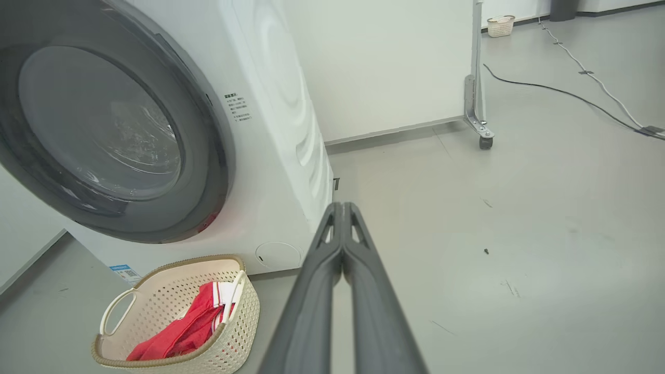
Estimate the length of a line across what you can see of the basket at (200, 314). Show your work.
Real span: about 31.3 cm
Edge pixels: (103, 314), (258, 314)
Apparent span = 258 - 103 = 155 px
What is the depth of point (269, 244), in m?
0.596
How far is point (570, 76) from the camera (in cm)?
114.3
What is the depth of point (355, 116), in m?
1.000
